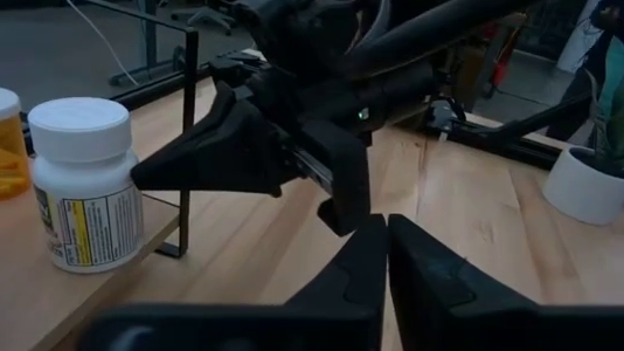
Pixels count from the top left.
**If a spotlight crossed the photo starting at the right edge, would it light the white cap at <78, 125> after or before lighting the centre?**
after

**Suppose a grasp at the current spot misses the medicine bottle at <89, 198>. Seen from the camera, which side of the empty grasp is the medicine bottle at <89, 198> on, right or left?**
left

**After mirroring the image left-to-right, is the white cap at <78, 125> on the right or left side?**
right

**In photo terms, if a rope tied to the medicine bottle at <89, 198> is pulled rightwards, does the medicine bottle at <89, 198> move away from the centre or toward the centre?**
toward the centre

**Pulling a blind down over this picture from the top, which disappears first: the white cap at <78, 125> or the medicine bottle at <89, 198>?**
the white cap

